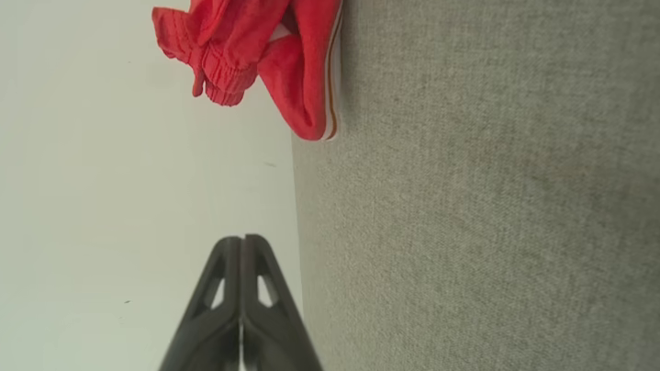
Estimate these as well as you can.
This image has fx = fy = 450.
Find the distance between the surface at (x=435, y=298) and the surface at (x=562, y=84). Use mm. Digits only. 93
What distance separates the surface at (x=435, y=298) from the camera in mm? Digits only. 178
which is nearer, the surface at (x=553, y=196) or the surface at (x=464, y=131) surface at (x=553, y=196)
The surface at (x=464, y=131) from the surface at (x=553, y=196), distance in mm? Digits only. 36
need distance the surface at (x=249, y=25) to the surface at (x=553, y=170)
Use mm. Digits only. 141
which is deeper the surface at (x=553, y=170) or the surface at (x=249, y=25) surface at (x=249, y=25)
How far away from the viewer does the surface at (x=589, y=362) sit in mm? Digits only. 120
